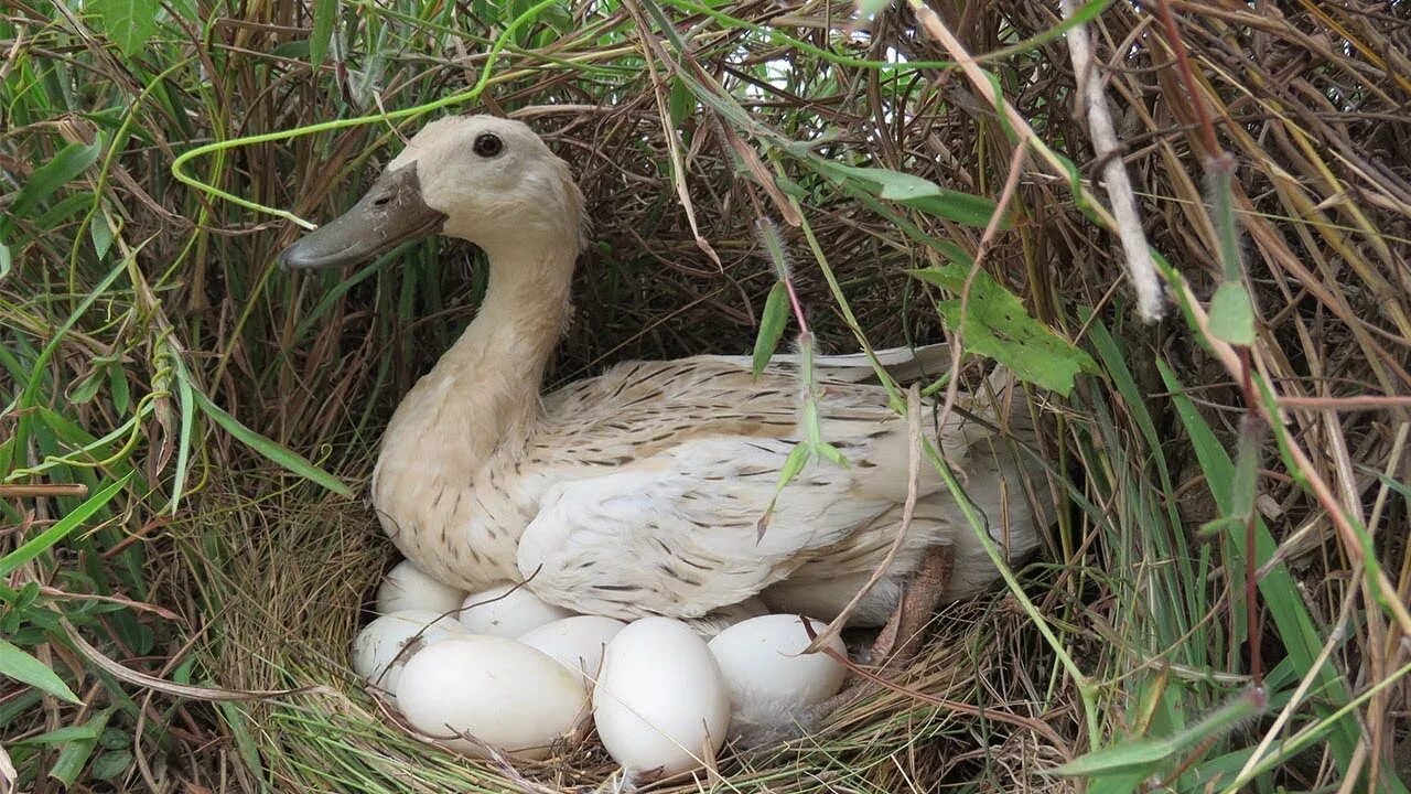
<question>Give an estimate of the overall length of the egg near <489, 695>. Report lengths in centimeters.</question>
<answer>6.7</answer>
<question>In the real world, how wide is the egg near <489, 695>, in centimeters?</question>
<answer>4.2</answer>
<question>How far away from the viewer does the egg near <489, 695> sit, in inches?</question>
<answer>23.2</answer>
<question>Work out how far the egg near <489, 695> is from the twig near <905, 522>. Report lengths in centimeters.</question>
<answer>19.5</answer>
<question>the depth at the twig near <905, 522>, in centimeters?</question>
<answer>46.1</answer>
